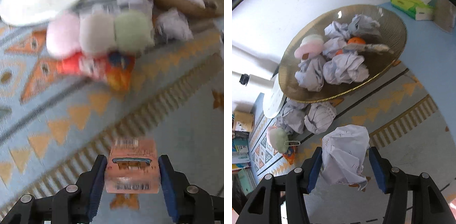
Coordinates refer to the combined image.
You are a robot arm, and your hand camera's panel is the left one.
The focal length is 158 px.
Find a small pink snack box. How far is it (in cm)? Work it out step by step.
Location: (133, 167)
Edge pixels: (106, 166), (158, 165)
Size in the image = √((158 - 106)² + (166 - 165)²) = 52 px
Real size ≈ 3.5 cm
Depth = focal length · real size / size in the image = 158 · 3.5 / 52 = 10.6 cm
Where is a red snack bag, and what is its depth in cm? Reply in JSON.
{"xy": [102, 67], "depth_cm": 16.1}
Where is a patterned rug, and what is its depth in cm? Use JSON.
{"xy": [4, 111], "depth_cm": 12.3}
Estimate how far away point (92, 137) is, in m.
0.147
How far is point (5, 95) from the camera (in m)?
0.127
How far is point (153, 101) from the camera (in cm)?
17.8
